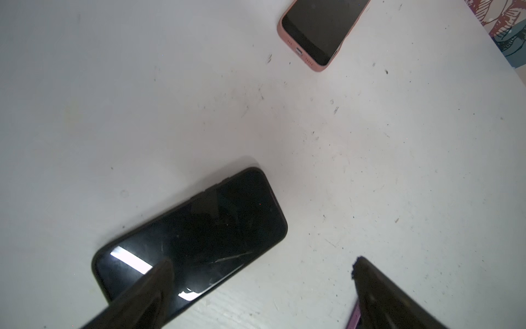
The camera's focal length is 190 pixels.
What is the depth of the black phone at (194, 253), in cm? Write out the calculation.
True span ≈ 7.5 cm
Edges: (170, 209), (213, 288)
Apparent span = √((213 − 170)² + (288 − 209)²) = 90 px
Depth = focal length × true span ÷ apparent span = 190 × 7.5 ÷ 90 = 15.8 cm
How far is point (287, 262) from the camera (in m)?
0.192
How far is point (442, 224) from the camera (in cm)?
26.9
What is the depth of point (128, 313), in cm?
6.5
